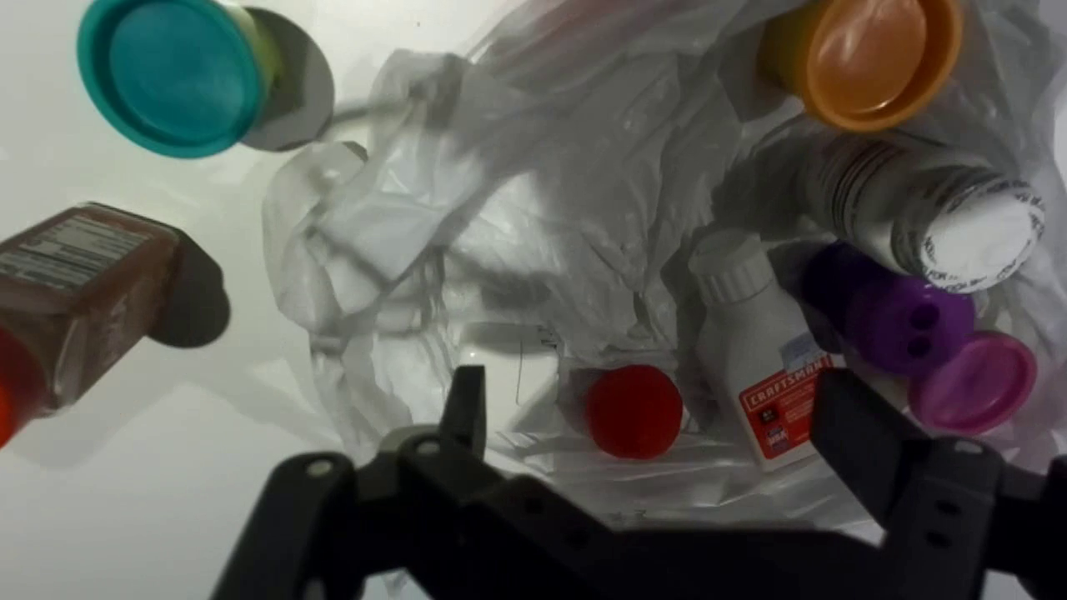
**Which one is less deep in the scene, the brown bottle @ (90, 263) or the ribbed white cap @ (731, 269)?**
The brown bottle.

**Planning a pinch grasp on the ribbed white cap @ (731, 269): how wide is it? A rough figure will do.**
About 3 centimetres.

